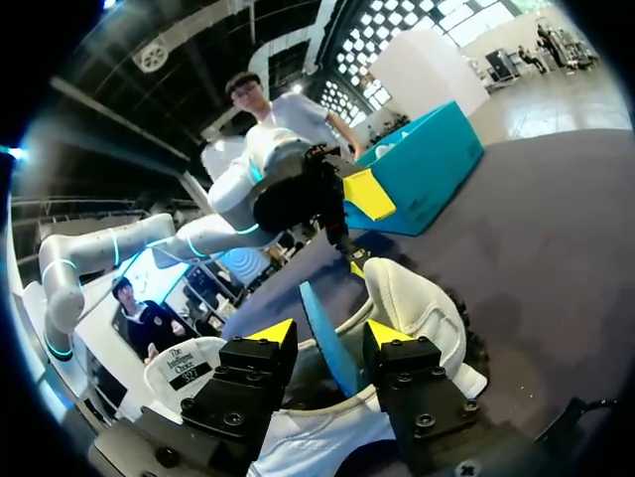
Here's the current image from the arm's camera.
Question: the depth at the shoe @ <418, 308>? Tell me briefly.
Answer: Looking through the camera, the shoe @ <418, 308> is about 0.106 m away.

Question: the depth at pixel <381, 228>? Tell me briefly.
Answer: Looking through the camera, pixel <381, 228> is about 0.422 m away.

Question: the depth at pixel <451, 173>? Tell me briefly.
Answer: Looking through the camera, pixel <451, 173> is about 0.327 m away.

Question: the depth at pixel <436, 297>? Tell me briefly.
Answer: Looking through the camera, pixel <436, 297> is about 0.108 m away.

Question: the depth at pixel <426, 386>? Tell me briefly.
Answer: Looking through the camera, pixel <426, 386> is about 0.061 m away.

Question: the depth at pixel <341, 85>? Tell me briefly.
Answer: Looking through the camera, pixel <341, 85> is about 5.851 m away.

